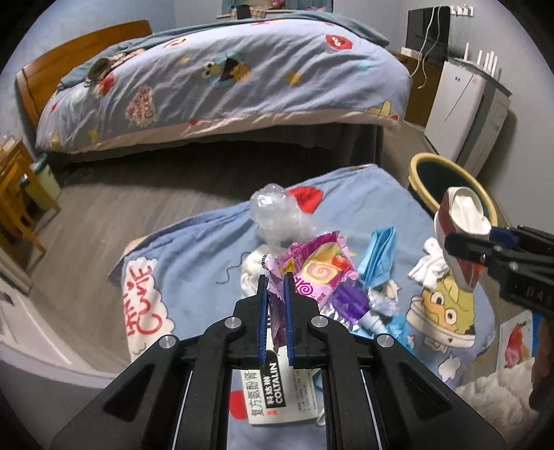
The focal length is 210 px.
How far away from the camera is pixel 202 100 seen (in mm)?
514

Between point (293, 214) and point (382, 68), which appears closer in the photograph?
point (293, 214)

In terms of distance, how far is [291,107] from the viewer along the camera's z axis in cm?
45.8

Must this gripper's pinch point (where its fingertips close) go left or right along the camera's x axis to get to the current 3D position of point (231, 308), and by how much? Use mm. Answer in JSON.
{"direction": "left", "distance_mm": 55}

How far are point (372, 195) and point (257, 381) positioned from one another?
0.336m

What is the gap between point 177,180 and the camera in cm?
74.4

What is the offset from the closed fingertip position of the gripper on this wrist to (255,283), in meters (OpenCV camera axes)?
(-0.025, 0.028, 0.109)

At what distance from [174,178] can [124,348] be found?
627 millimetres

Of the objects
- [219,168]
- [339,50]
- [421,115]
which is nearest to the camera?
[339,50]

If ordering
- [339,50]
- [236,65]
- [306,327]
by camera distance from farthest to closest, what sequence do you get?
[236,65], [339,50], [306,327]

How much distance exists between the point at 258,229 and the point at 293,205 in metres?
0.052

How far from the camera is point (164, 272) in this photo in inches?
9.98

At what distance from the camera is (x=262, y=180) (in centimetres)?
72.8

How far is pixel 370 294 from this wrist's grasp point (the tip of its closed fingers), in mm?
150

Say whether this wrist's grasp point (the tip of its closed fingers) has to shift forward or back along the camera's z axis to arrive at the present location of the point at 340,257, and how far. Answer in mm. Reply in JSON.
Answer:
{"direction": "forward", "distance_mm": 42}

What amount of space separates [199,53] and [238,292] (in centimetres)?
65.4

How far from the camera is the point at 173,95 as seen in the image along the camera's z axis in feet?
1.678

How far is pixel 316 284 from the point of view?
139 millimetres

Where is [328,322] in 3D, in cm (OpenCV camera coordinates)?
(1.9, 3.5, 7.3)

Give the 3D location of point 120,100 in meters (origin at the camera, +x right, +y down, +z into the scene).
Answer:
(-0.587, -0.480, 0.524)

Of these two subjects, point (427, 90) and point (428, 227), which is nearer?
point (428, 227)

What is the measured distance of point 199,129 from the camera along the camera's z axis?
56.2 cm

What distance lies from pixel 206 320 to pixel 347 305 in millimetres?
167

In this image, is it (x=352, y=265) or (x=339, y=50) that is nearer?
(x=352, y=265)

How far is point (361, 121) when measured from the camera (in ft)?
1.316

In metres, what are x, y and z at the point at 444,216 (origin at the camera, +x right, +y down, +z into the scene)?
(0.148, -0.011, 0.147)

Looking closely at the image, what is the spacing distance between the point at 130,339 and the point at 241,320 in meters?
0.237
